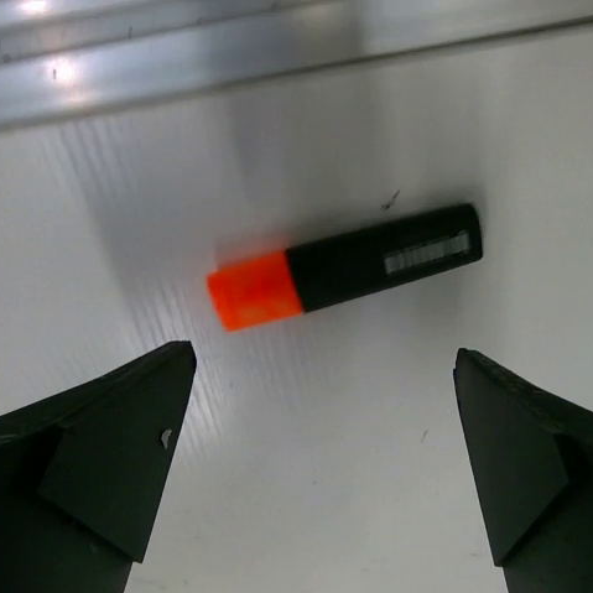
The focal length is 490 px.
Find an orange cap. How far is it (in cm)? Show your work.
Pixel: (254, 291)
Edges: (214, 306), (293, 280)
Size in pixels = √((293 - 214)² + (306 - 280)²) = 83 px
Actual size ≈ 3.2 cm
Distance from the camera = focal length · actual size / size in pixels = 490 · 3.2 / 83 = 18.9 cm
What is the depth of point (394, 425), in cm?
24.2
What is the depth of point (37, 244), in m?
0.18
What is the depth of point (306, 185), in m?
0.18
